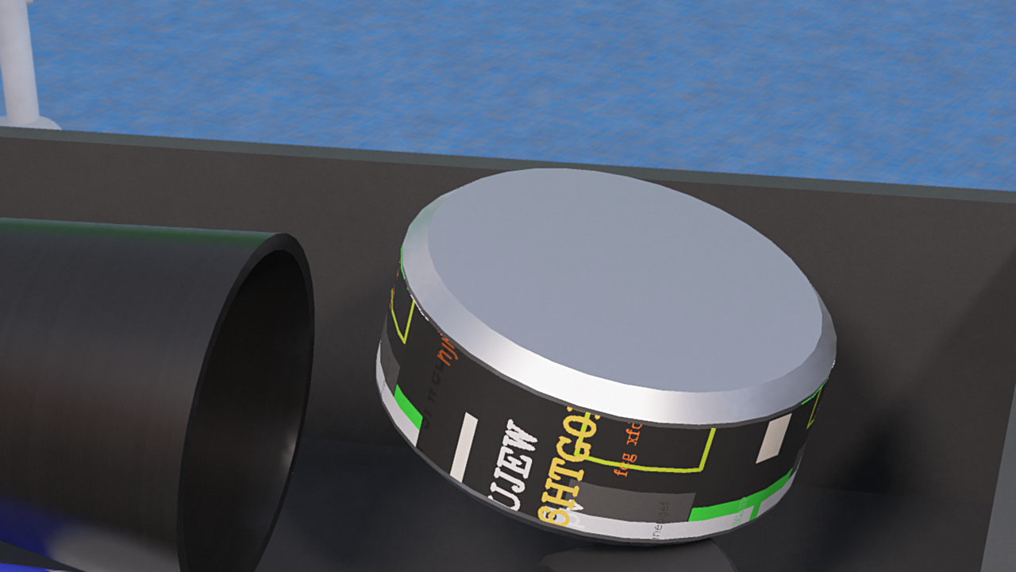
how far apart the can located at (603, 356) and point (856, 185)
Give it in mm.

112 mm

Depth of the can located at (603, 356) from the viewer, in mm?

429 mm

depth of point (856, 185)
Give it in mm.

518 mm

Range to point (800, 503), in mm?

537 mm

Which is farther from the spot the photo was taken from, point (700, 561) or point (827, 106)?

point (827, 106)

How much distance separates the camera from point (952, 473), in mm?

534 mm

